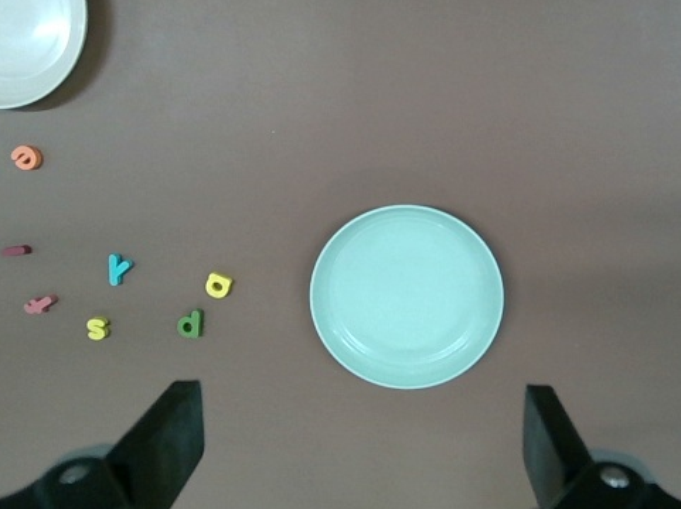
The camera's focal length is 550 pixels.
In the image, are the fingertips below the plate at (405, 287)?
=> Yes.
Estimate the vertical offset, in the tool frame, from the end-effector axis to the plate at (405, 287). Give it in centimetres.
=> The up/down offset of the plate at (405, 287) from the tool axis, in the gripper frame, is 8.4 centimetres down.
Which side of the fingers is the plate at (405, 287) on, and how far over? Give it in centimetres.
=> The TCP must translate sideways to align with the plate at (405, 287), by 1.6 centimetres to the right.
